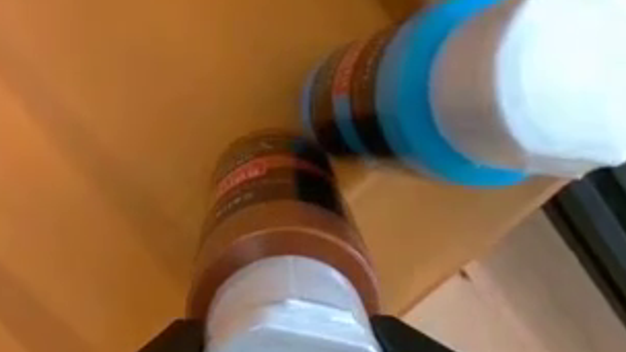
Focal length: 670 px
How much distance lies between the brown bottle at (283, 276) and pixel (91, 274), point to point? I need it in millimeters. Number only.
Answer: 93
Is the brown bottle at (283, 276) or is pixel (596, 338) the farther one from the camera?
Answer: pixel (596, 338)
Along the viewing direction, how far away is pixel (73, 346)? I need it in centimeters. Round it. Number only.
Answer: 17
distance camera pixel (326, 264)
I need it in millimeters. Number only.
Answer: 110
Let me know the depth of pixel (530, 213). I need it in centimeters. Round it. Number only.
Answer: 20
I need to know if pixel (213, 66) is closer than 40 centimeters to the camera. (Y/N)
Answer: Y
